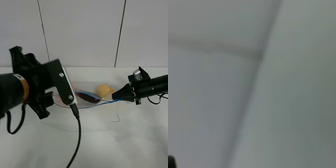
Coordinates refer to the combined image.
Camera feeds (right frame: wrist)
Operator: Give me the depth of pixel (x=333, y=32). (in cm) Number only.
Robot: 45
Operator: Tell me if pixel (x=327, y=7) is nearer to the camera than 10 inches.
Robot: No.
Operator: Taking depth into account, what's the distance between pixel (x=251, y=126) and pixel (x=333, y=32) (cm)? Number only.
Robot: 26
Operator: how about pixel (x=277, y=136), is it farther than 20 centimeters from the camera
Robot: Yes.
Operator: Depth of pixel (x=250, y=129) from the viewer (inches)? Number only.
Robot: 25
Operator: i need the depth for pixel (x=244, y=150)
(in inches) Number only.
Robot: 25
